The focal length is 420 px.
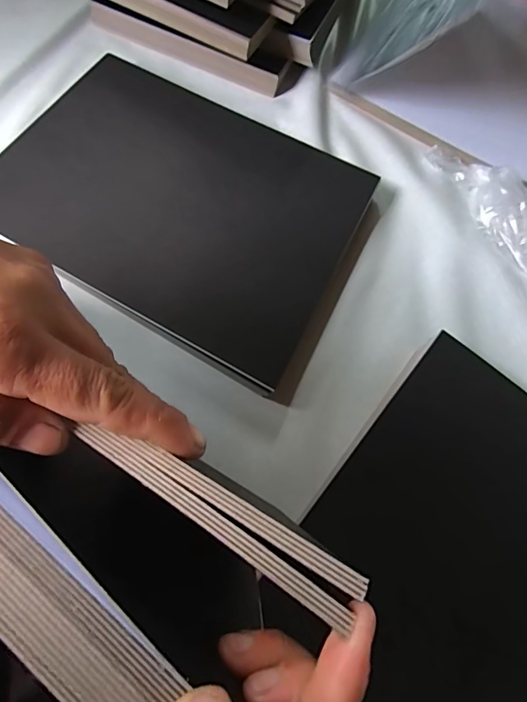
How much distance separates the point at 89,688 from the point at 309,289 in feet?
1.637

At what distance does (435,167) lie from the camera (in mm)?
703

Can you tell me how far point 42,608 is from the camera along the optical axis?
0.131 meters

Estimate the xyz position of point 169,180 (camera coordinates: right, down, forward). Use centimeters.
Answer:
(-14.4, -26.2, 59.5)

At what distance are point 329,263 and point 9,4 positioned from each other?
0.785 metres

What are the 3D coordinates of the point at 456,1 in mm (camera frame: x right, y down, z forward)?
(257, -471, 537)

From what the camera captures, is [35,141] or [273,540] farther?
[35,141]

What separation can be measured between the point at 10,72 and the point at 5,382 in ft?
2.534

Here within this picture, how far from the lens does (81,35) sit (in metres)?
0.646

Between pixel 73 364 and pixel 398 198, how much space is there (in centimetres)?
66.1

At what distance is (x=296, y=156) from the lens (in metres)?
0.611

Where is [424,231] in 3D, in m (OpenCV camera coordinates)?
(0.242, -0.189, 0.655)

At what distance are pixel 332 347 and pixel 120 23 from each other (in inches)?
27.09

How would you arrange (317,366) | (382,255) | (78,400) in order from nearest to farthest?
(78,400), (317,366), (382,255)

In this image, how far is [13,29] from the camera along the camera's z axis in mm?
652

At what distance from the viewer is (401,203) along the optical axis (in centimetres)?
67.3

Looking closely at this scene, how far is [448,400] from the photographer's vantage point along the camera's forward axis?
1.821ft

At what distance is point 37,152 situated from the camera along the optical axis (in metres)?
0.558

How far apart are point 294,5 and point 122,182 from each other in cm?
38.5

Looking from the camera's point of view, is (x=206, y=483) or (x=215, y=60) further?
(x=215, y=60)

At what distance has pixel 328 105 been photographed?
696mm

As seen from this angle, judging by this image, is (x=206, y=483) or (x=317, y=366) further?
(x=317, y=366)

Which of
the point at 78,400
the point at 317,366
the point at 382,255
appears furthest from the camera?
the point at 382,255
